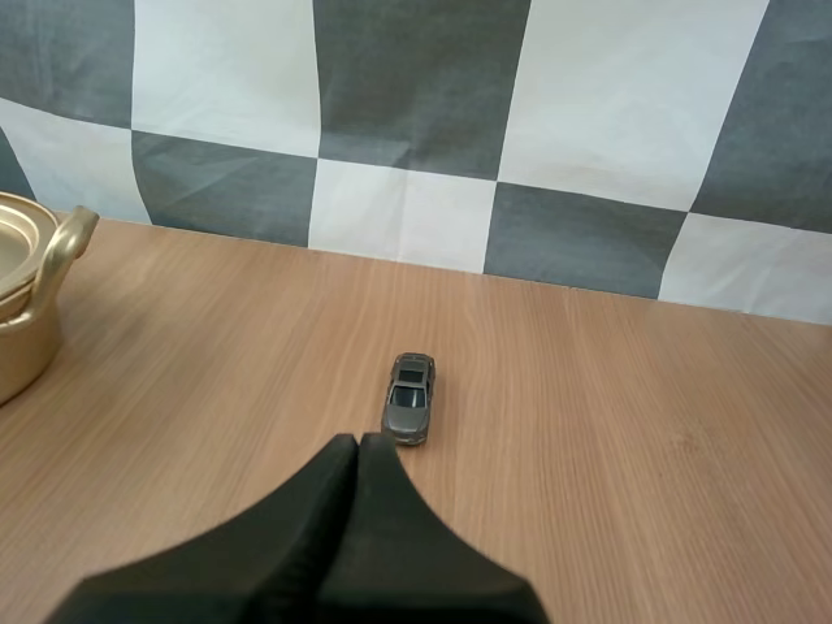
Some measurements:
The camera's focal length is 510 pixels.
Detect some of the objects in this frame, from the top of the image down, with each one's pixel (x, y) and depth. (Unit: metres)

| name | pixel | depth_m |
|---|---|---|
| checkered cloth | [668, 150] | 0.387 |
| gold metal pot | [38, 250] | 0.268 |
| gray toy car | [406, 415] | 0.278 |

